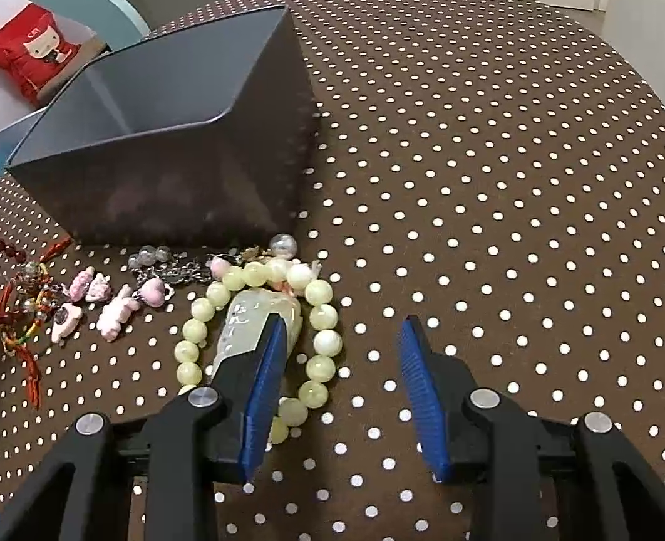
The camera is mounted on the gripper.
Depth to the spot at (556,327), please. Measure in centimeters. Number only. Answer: 12.3
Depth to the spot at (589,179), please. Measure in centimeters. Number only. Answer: 14.9
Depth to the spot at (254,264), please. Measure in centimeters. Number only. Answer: 15.2
